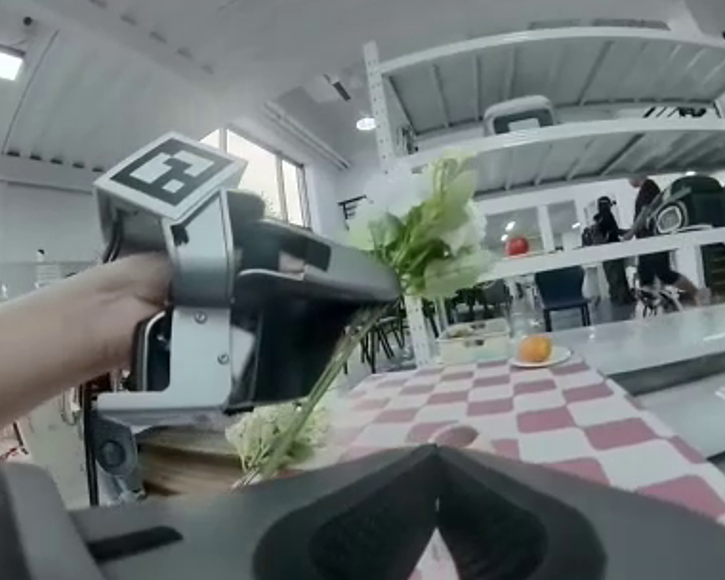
which one is more distant the spot at pixel column 418, row 245 or the spot at pixel column 266, row 191
spot at pixel column 266, row 191
Could you work out the distance between the spot at pixel column 418, row 245 and the spot at pixel column 426, row 222? (Unit: mm) Roughly is fine. Number only.
19
I want the one farther from the camera, the spot at pixel column 283, row 264 or the spot at pixel column 426, row 222.
spot at pixel column 426, row 222
What's the distance to the spot at pixel column 296, row 369 from the camera position? (Unit: mm) Roughly is fine. Number only.
190
